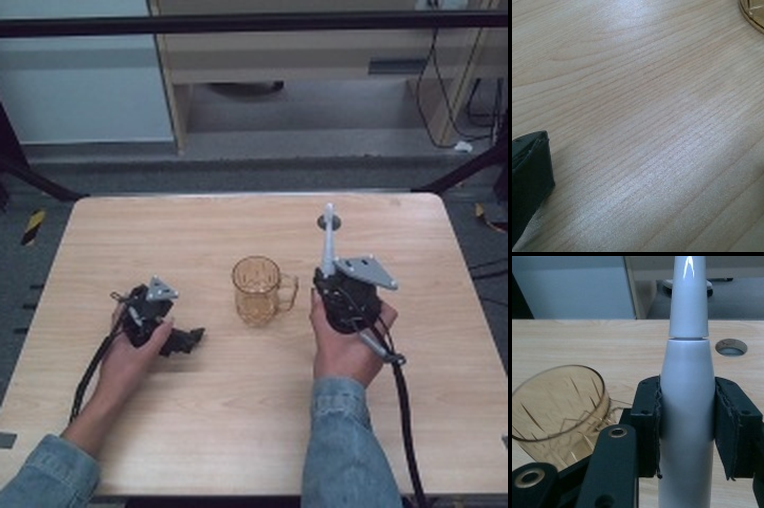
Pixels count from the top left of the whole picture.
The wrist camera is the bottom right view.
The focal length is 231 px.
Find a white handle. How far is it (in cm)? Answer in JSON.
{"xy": [686, 413], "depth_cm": 8.8}
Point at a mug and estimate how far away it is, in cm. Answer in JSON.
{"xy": [556, 408], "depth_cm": 21.5}
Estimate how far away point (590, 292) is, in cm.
138.9
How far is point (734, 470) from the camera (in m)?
0.08
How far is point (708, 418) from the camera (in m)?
0.09
